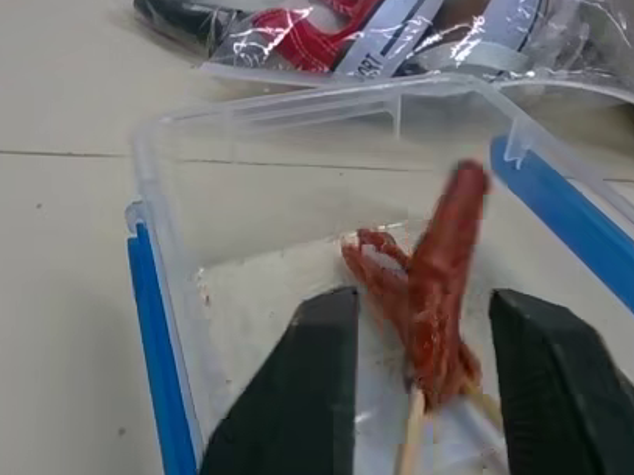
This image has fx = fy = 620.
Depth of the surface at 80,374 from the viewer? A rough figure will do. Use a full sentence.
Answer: The surface at 80,374 is at a depth of 21 cm.
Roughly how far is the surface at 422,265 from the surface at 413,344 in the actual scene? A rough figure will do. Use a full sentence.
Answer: A straight line from the surface at 422,265 to the surface at 413,344 would be 3 cm long.
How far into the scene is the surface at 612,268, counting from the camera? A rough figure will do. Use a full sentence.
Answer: In this image, the depth of the surface at 612,268 is roughly 20 cm.
